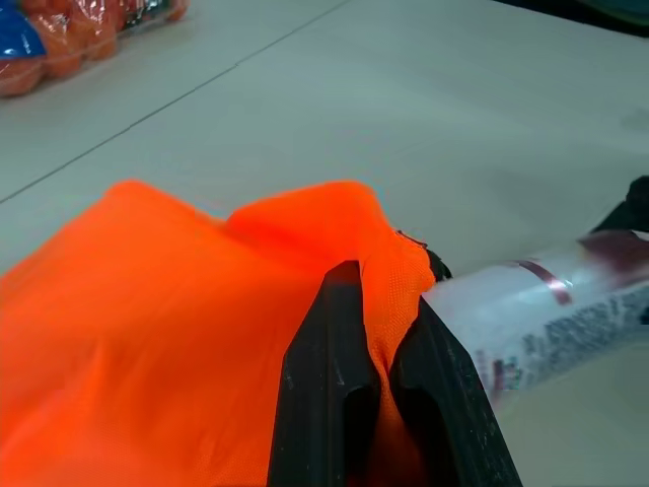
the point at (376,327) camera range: 6.8 cm.
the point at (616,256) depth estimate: 12.2 cm.
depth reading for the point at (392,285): 7.5 cm.
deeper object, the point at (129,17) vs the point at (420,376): The point at (129,17).
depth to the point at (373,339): 6.6 cm.
